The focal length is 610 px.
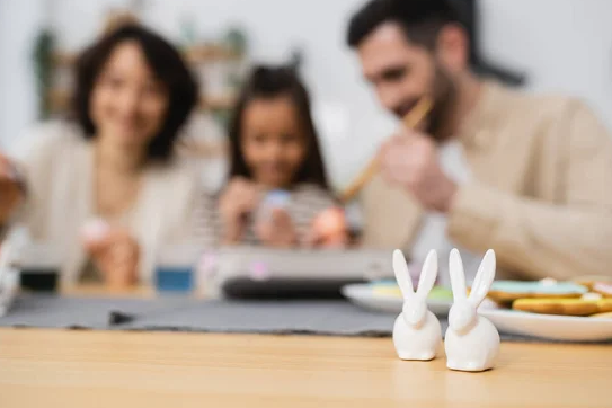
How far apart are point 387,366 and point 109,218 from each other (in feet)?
4.48

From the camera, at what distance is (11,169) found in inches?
49.5

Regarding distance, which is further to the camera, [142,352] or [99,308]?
[99,308]

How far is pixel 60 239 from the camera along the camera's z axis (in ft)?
5.09

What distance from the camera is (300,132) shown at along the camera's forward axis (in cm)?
155

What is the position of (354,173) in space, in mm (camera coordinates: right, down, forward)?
(218, -139, 2739)

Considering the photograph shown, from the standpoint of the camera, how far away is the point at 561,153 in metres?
1.36

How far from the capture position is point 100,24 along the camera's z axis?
2.86 metres

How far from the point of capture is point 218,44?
2.79 metres

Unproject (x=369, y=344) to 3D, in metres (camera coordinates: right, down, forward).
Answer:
(0.05, 0.11, 0.48)

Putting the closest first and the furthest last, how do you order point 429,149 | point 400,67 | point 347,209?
point 429,149
point 400,67
point 347,209

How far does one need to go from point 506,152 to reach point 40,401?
1.30 meters

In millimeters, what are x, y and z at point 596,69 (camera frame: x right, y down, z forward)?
(1272, -589, 2659)

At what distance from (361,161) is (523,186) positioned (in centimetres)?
138

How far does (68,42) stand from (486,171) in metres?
2.19

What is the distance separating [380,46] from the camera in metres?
1.54

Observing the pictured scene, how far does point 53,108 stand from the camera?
9.21 feet

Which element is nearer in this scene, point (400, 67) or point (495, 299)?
point (495, 299)

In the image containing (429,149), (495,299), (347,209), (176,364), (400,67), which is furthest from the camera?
(347,209)

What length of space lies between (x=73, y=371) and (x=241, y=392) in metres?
0.12

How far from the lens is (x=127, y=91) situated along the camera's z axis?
1.57m

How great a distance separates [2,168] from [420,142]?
822 millimetres

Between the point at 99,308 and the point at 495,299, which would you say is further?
the point at 99,308
